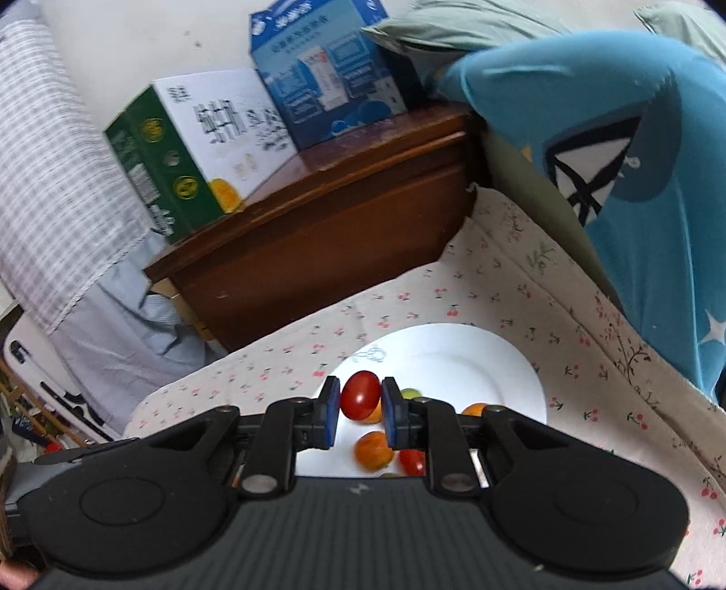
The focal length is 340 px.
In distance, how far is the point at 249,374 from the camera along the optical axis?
1.311ft

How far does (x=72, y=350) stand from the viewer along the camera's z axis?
54.6cm

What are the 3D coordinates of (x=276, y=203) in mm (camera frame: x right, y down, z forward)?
(-94, -116, 366)

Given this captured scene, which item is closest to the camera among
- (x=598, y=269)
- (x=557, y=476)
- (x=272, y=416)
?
(x=557, y=476)

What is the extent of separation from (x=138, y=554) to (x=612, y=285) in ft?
0.756

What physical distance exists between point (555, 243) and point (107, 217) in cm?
77.3

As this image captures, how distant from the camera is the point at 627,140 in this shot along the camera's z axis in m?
0.104

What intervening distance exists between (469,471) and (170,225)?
1.466 feet

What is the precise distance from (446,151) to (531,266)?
167 millimetres

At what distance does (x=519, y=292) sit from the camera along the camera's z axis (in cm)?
28.6

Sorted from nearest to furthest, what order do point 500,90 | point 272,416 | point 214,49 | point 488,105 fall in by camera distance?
point 272,416, point 500,90, point 488,105, point 214,49

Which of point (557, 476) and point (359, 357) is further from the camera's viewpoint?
point (359, 357)

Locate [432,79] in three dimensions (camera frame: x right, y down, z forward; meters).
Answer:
(0.116, -0.358, 0.441)

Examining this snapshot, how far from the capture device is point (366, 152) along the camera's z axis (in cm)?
33.2

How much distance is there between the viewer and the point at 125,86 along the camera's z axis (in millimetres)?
572

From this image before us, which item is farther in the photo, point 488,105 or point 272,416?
point 488,105

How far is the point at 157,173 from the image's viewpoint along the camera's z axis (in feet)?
1.121

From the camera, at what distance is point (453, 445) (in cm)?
7.1

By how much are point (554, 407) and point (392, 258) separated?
273 millimetres

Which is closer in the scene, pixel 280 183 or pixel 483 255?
pixel 483 255

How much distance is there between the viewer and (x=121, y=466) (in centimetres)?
5.2

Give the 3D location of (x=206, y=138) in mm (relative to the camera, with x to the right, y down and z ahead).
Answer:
(-191, -209, 356)

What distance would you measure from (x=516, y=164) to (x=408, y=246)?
179mm
